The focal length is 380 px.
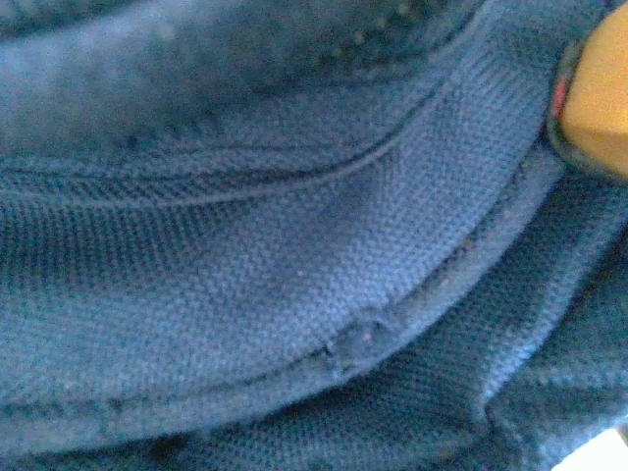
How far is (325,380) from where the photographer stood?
0.218ft

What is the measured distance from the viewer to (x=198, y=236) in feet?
0.22

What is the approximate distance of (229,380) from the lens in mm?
64

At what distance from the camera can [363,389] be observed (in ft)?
0.24

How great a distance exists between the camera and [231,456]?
6.2 cm

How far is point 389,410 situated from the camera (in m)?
0.07

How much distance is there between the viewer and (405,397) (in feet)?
0.23

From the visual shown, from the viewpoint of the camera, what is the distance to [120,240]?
0.07 meters

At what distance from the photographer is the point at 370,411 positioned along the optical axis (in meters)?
0.07
